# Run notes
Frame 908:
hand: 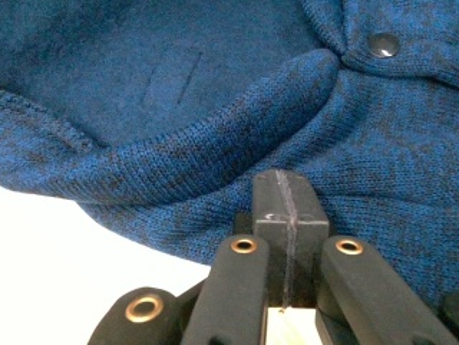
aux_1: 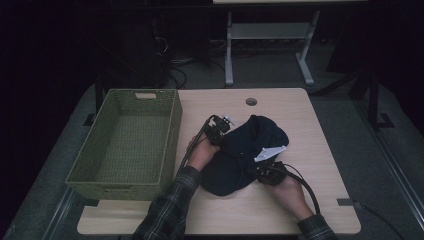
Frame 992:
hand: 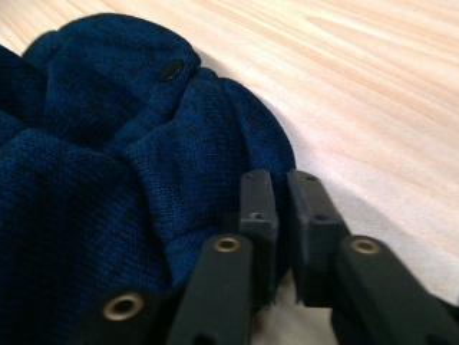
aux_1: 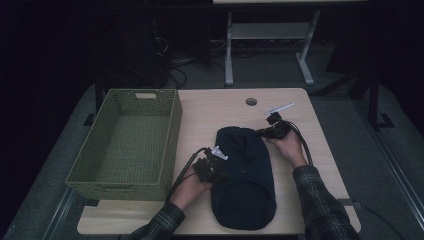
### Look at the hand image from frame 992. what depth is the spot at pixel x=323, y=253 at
7.2 centimeters

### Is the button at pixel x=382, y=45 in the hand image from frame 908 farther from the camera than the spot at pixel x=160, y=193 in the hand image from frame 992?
yep

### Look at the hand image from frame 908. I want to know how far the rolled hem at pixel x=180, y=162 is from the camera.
10.2 centimeters

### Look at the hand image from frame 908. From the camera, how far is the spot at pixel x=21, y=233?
13.1 centimeters

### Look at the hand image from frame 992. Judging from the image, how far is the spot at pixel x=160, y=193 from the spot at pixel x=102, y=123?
6.5 centimeters

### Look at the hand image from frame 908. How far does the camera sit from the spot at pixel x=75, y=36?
17.2 centimeters

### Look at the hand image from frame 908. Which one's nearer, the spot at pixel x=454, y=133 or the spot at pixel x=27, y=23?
the spot at pixel x=454, y=133

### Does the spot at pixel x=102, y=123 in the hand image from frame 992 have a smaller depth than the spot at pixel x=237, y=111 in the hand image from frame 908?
nope

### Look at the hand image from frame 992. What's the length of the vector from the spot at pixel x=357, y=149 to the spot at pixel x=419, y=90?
3.8 centimeters

